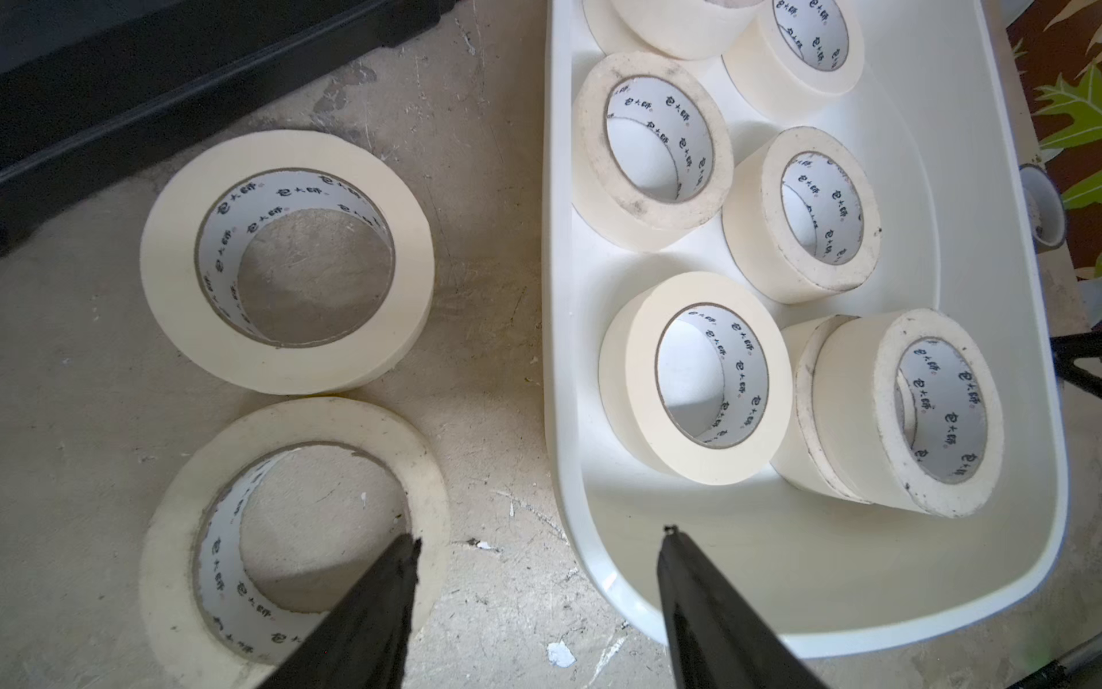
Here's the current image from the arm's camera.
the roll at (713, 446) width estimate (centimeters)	12.2
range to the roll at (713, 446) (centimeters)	22.0
